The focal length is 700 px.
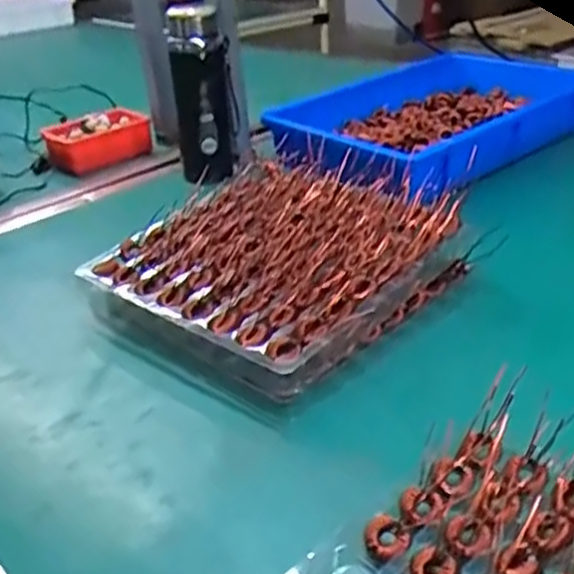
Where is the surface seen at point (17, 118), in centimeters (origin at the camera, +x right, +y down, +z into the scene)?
(-50.4, -31.5, 133.0)

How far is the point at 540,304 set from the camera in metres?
0.620

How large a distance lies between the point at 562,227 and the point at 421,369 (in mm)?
215

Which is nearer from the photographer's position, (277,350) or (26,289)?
(277,350)

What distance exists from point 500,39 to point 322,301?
1169 millimetres

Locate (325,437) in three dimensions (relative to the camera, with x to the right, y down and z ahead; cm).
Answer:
(2.9, 11.3, 52.0)

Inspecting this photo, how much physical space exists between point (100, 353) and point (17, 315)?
0.397 feet

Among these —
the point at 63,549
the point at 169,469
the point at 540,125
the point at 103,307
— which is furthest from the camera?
the point at 540,125

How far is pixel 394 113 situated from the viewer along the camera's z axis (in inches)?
45.06

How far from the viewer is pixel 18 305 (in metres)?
0.728

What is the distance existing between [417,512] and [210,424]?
0.191m

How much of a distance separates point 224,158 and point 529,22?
0.965 meters

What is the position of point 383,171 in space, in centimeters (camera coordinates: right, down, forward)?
(10.3, -12.3, 75.6)

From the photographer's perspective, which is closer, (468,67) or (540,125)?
(540,125)

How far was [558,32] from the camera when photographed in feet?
5.202

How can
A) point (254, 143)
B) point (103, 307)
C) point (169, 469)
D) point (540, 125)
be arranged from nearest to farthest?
point (169, 469) → point (103, 307) → point (540, 125) → point (254, 143)

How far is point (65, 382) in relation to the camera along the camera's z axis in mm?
620

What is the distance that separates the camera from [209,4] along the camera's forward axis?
98.6 cm

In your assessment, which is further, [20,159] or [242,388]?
[20,159]

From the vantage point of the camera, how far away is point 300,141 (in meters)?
0.848

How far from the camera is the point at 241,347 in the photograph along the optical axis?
56.5 cm

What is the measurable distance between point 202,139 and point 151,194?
0.128 meters

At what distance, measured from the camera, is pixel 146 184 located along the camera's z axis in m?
1.080
